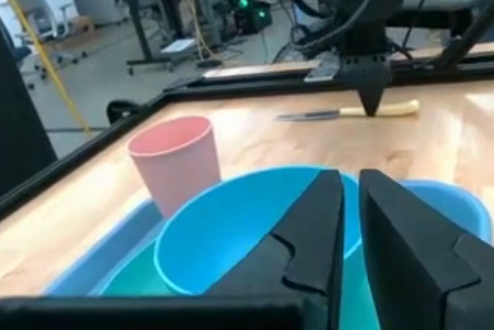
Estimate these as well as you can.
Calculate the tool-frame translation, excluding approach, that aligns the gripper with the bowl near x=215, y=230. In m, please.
0.075 meters left, then 0.168 meters down
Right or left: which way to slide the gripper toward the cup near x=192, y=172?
Left
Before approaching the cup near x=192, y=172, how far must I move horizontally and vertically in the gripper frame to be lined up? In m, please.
0.107 meters left, then 0.157 meters down
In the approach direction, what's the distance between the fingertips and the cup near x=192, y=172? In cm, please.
29.5 centimeters
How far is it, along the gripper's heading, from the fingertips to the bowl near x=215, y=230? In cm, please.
22.4 centimeters
